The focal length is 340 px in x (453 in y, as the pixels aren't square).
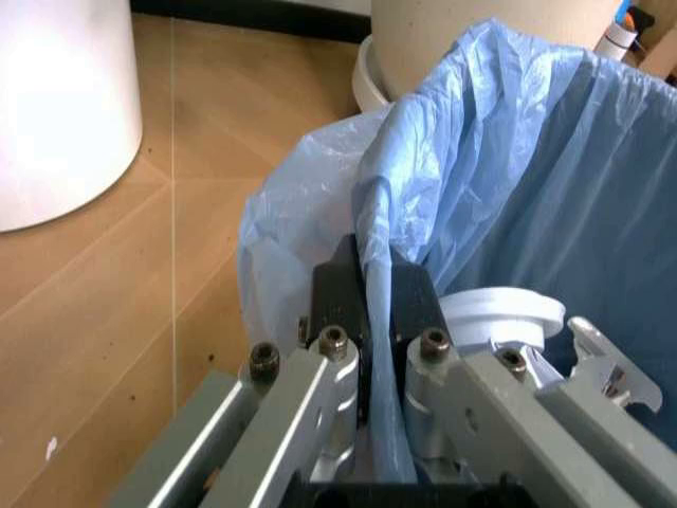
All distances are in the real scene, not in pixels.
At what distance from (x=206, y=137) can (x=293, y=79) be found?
270 mm

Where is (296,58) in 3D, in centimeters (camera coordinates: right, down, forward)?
(-10.2, -37.2, 86.1)

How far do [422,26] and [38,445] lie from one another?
0.635 metres

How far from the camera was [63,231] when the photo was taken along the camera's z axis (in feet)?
1.501

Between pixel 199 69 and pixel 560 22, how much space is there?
665mm

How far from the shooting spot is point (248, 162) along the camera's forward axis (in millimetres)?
622

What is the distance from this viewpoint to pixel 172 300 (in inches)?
17.71

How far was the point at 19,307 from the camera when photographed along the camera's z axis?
39.5 centimetres

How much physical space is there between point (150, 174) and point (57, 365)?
0.258 meters

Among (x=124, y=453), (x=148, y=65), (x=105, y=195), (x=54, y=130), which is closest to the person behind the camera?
(x=124, y=453)

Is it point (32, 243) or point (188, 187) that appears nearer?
point (32, 243)

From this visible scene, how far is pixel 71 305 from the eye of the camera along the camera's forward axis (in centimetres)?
41.1

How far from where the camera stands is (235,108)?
0.694m

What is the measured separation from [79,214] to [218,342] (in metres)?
0.250

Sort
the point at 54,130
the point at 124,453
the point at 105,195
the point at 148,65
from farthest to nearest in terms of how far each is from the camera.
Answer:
the point at 148,65, the point at 105,195, the point at 54,130, the point at 124,453

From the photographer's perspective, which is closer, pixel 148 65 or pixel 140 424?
pixel 140 424

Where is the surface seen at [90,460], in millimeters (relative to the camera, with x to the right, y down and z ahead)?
(-249, 156, 339)

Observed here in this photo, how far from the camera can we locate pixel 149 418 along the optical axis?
0.373m

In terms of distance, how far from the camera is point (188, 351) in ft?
1.382

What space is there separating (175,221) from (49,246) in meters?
0.154

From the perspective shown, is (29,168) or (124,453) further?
(29,168)

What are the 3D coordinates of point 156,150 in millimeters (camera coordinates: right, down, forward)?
(-308, -133, 578)

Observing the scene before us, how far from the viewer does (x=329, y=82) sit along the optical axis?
0.847 m
